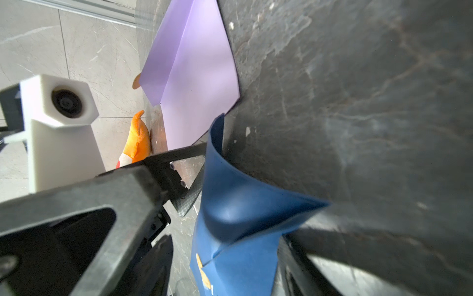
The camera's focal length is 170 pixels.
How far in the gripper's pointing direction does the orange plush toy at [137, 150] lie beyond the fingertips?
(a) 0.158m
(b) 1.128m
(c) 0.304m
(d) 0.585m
c
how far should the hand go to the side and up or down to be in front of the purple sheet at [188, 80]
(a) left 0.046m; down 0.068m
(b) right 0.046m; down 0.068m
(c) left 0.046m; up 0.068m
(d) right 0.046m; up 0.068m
c
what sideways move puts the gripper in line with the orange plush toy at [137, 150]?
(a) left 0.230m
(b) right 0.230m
a
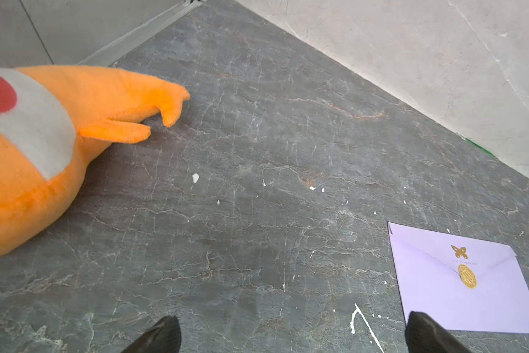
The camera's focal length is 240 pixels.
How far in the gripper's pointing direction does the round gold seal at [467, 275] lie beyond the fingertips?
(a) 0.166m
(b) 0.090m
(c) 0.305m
a
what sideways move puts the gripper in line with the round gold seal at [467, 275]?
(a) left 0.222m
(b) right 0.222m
b
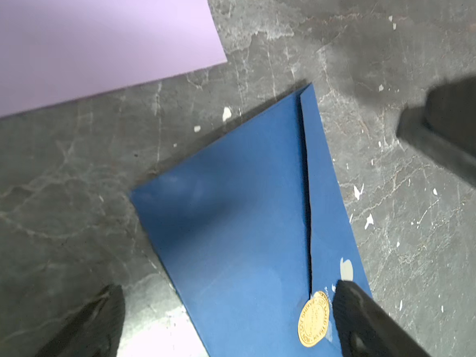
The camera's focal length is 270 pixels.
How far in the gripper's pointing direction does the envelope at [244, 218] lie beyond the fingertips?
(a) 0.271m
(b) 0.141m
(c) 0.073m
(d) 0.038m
d
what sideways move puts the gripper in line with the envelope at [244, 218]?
right 0.007m
